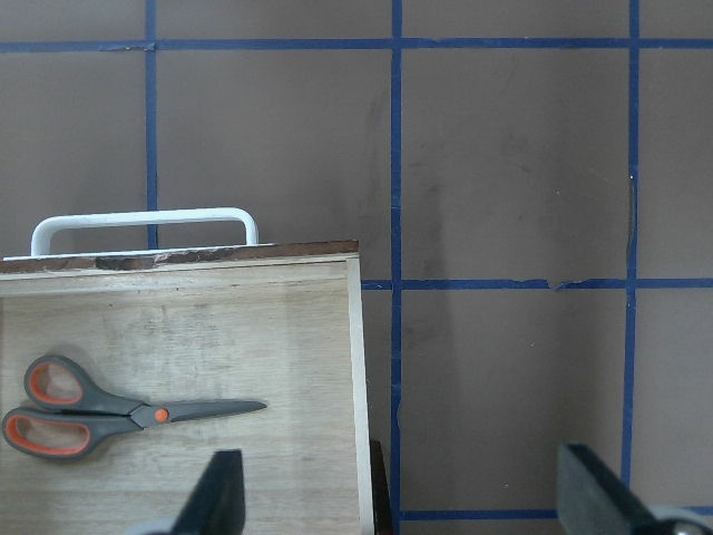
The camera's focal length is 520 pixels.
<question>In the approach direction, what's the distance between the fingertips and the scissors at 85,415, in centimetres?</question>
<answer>22.7 cm</answer>
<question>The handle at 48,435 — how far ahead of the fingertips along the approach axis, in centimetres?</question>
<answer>22.8 cm</answer>
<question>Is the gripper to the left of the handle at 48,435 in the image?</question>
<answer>no</answer>
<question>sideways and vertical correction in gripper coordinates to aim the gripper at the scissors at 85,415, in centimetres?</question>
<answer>left: 22.5 cm; down: 7.9 cm</answer>
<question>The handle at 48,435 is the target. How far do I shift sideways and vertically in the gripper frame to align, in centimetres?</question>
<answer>left: 25.5 cm; down: 9.5 cm</answer>
